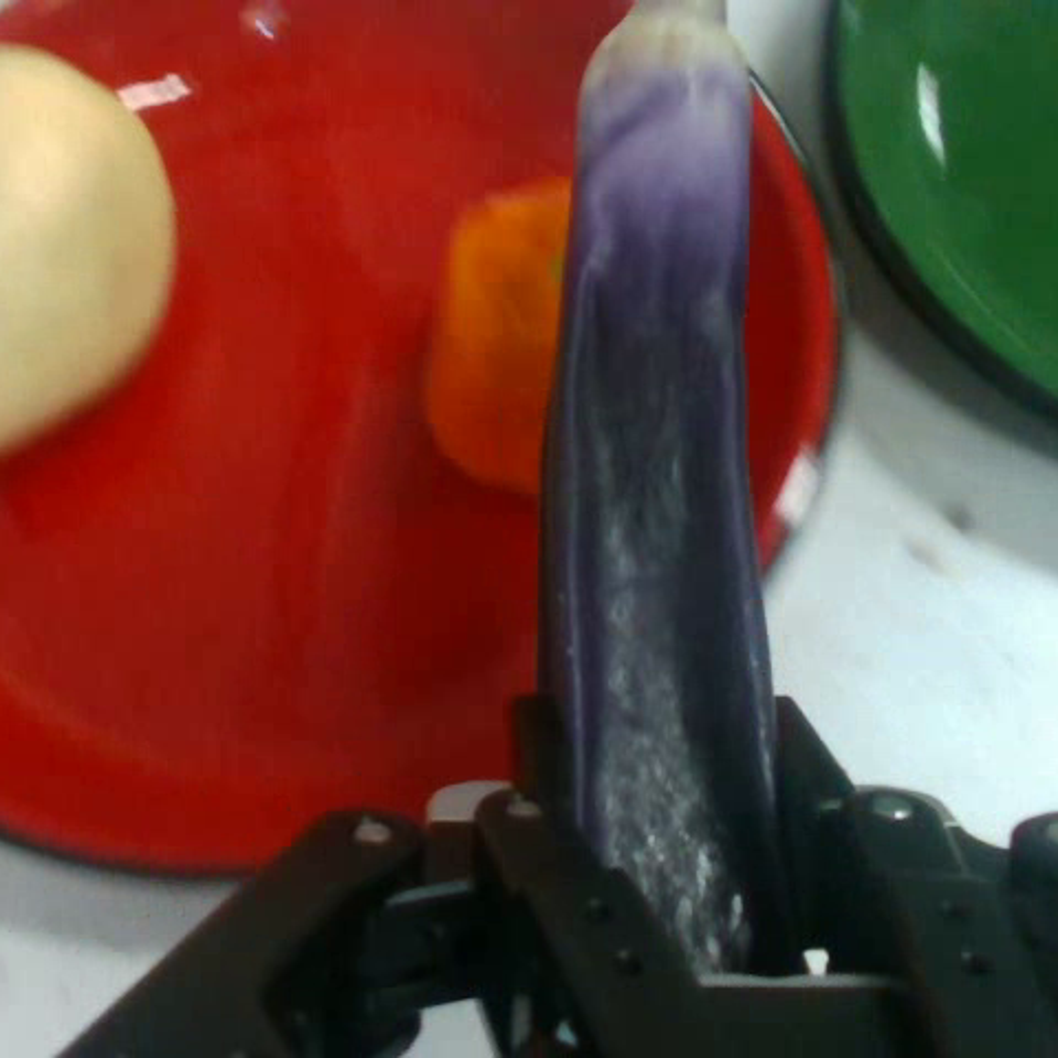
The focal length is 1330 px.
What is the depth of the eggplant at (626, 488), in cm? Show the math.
Actual size ~ 2.7 cm
Opposite edges: (546, 492), (748, 483)
Size in the image = sqrt((748 - 546)**2 + (492 - 483)**2) = 202 px
Distance from the camera = focal length * actual size / size in the image = 1330 * 2.7 / 202 = 17.8 cm
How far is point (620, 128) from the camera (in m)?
0.195
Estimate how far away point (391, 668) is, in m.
0.295
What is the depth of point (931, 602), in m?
0.287
